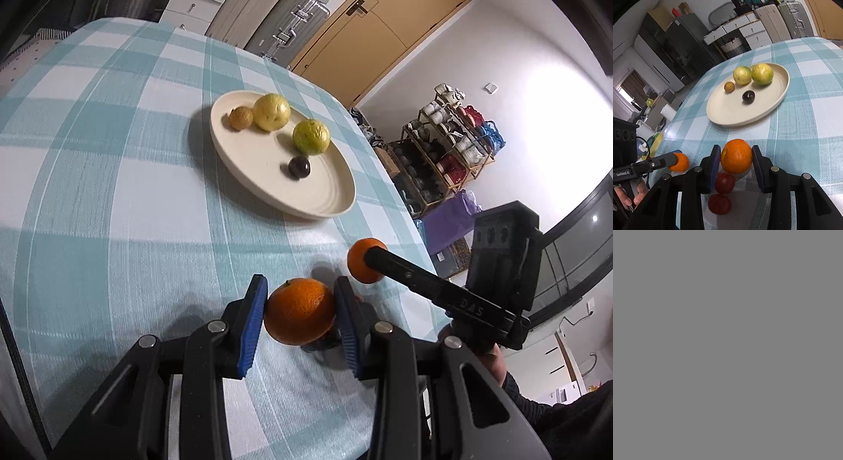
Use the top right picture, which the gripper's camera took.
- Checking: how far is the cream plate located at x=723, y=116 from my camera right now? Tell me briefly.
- I'd say 237 millimetres.
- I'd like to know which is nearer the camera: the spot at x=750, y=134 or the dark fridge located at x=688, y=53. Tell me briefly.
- The nearer one is the spot at x=750, y=134.
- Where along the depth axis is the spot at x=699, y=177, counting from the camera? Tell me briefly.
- About 69 millimetres.
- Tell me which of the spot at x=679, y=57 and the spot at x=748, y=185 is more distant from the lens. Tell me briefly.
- That's the spot at x=679, y=57.
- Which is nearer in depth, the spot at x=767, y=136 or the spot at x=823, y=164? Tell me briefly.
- It's the spot at x=823, y=164.
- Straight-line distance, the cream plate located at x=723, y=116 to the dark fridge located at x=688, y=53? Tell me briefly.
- It's about 2166 millimetres.
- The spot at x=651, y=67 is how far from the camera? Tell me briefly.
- Approximately 2497 millimetres.
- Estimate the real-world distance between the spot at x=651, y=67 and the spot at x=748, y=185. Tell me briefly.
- Roughly 3726 millimetres in a straight line.
